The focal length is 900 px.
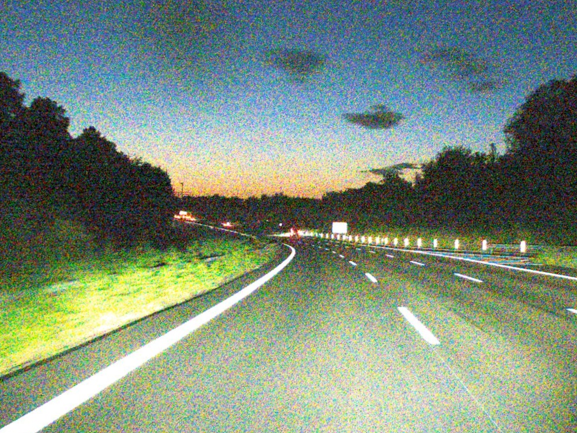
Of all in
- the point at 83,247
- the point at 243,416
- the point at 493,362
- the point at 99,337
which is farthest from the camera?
the point at 83,247

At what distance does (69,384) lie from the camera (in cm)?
917

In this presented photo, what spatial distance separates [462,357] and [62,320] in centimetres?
610

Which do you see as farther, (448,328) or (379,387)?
(448,328)

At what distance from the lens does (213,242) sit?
4627 cm

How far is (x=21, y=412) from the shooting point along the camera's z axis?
7887 mm

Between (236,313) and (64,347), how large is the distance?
5.39 m

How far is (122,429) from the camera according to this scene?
7.19 meters

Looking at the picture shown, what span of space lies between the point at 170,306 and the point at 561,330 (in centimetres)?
899

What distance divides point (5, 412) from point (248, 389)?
226cm

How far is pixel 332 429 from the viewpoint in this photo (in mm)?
7056

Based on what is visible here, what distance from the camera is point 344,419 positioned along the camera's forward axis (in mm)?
7491

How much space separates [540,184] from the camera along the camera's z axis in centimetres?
7627

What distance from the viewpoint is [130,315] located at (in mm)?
16586

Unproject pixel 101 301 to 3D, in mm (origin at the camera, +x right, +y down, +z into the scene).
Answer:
(-3124, 1367, 15367)

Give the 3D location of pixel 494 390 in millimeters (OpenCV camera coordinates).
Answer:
(2086, 1684, 8934)

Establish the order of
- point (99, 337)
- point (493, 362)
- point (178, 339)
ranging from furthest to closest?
point (99, 337) → point (178, 339) → point (493, 362)

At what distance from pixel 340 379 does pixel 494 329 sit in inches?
241

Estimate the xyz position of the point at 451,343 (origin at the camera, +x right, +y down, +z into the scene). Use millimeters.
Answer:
(2342, 1749, 12749)

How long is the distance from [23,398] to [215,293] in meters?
15.1

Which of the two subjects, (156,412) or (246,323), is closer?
(156,412)

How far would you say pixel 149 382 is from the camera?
378 inches

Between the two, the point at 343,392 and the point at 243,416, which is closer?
the point at 243,416
